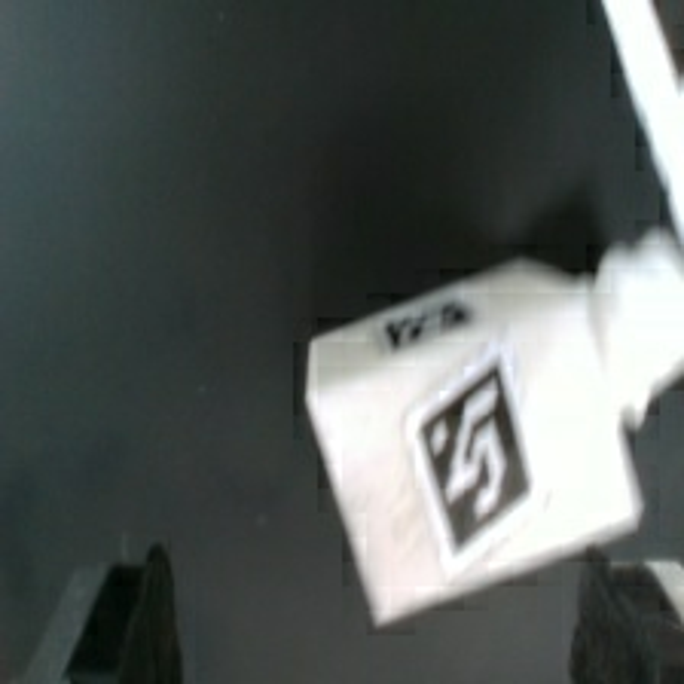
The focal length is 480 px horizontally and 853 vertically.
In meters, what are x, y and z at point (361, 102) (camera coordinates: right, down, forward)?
(0.004, -0.036, 0.134)

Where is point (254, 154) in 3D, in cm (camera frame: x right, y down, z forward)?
(-2.5, -2.8, 13.4)

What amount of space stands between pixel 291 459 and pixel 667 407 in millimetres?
114

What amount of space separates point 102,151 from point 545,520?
125mm

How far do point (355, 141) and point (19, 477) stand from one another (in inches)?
4.38

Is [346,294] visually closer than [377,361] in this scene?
No

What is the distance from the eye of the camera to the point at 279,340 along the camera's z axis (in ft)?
0.457

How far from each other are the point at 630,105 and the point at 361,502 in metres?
0.101

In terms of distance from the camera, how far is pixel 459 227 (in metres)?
0.139

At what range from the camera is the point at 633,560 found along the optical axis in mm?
152

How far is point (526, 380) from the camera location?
10.8 cm

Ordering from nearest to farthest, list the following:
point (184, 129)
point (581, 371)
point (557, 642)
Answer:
point (581, 371)
point (184, 129)
point (557, 642)

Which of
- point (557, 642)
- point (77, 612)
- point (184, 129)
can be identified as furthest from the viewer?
point (557, 642)

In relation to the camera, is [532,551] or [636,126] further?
[636,126]

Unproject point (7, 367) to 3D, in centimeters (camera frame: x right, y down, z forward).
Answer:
(-9.6, 0.5, 13.7)

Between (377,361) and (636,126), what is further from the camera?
(636,126)

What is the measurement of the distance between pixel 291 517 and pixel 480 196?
77 millimetres

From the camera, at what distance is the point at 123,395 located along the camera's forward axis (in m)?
0.139

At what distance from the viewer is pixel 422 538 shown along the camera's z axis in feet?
0.362

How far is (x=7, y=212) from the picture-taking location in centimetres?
13.2

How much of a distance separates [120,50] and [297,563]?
3.75 inches

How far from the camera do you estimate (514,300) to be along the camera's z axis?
0.380 feet

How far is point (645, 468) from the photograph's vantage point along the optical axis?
0.489 ft
